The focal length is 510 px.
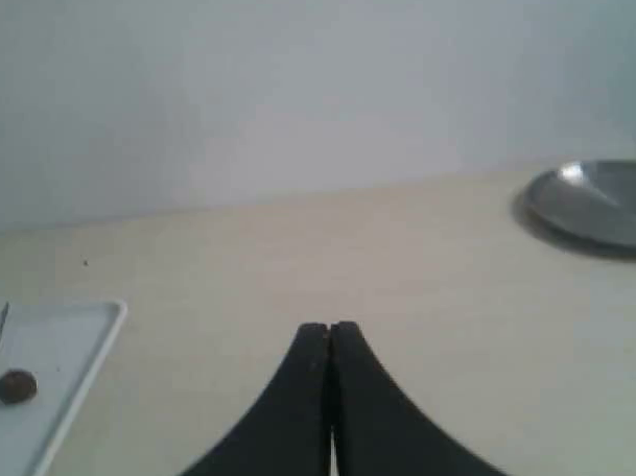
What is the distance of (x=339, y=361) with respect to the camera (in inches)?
3.80

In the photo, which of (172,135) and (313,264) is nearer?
(313,264)

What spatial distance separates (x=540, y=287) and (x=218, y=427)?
11.76 inches

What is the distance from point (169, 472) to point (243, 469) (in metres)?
0.32

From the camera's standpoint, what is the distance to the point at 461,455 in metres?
0.07

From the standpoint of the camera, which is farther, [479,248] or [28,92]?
[28,92]

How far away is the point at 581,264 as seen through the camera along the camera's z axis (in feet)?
1.60

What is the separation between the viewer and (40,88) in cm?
59.9

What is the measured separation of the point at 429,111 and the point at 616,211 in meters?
0.24

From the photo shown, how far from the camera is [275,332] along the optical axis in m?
0.45

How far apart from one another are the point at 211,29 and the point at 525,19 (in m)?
0.36

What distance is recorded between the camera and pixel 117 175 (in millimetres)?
663

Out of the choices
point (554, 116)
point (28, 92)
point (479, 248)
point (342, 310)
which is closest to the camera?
point (342, 310)

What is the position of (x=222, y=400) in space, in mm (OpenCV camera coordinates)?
(-71, 122, 394)

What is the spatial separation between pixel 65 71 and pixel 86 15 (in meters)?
0.07

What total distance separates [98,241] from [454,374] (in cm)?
46.6

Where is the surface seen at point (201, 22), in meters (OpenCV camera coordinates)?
(-0.130, -0.241, 0.569)

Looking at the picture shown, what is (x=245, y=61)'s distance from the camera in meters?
0.59

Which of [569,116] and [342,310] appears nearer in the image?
[342,310]

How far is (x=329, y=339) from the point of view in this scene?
0.348 feet

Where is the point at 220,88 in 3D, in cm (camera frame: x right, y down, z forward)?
(-11.6, -17.9, 61.0)

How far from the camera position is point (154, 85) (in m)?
0.60

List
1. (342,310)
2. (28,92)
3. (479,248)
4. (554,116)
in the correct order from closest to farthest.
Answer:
(342,310) → (479,248) → (28,92) → (554,116)
